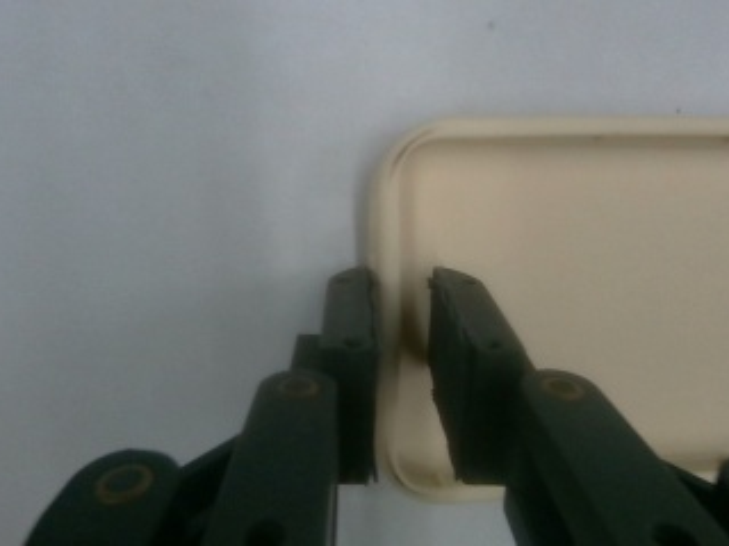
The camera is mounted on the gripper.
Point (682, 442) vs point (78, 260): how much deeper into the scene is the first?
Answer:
0.022 metres
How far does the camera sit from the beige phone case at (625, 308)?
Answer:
0.120 metres
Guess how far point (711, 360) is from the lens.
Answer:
0.125 metres
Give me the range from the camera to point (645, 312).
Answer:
0.121 metres
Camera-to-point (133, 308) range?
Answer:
0.107 metres
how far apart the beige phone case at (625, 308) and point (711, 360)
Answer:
0.028 metres
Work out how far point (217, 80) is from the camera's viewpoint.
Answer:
0.102 metres
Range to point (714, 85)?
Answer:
0.115 metres
